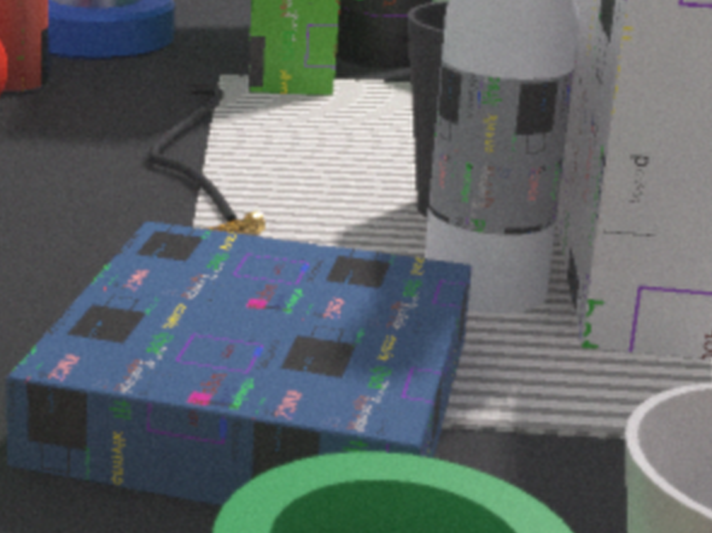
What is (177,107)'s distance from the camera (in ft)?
3.23

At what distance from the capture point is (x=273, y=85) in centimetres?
101.7

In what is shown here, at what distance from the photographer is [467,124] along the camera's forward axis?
674mm

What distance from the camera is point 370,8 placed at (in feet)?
3.58

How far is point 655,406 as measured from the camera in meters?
0.44

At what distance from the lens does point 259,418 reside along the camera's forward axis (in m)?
0.52

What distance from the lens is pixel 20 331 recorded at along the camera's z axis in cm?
65.3

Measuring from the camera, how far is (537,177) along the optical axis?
0.68m

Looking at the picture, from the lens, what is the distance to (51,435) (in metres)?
0.53
